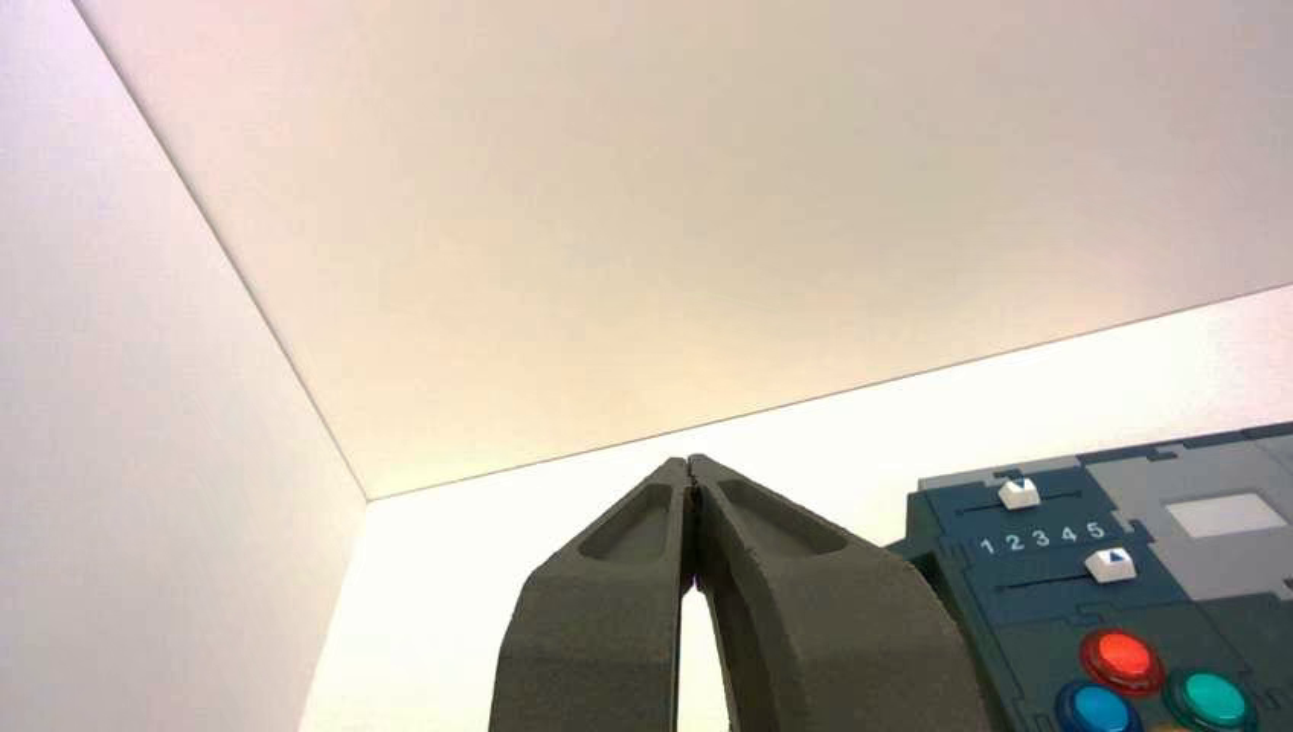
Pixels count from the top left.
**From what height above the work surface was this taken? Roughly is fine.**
The camera is at 0.42 m.

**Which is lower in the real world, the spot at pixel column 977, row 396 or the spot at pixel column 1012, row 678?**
It's the spot at pixel column 977, row 396.

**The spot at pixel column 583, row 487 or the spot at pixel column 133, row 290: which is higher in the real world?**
It's the spot at pixel column 133, row 290.

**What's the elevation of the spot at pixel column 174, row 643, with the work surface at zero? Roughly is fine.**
Its height is 0.12 m.

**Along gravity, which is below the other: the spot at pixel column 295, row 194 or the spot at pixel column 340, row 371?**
The spot at pixel column 340, row 371 is lower.

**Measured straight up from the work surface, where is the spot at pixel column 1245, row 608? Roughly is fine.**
It's 0.08 m up.

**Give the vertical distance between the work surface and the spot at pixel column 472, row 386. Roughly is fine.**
It's 0.10 m up.

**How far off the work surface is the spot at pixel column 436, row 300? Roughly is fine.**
Its height is 0.18 m.

